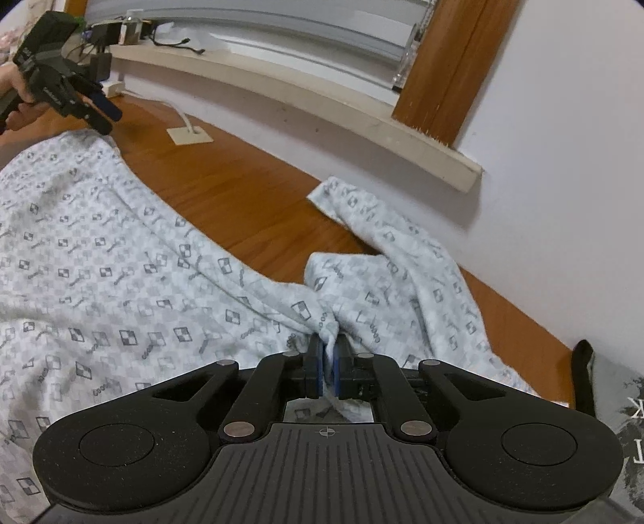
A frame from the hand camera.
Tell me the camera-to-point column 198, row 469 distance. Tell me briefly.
About 4.3 centimetres.
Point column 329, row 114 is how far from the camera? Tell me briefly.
Around 28.7 centimetres.
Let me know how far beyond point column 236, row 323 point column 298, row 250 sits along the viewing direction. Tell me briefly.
My estimate is 7.9 centimetres.
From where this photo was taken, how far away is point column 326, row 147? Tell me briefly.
The depth is 34.9 centimetres.
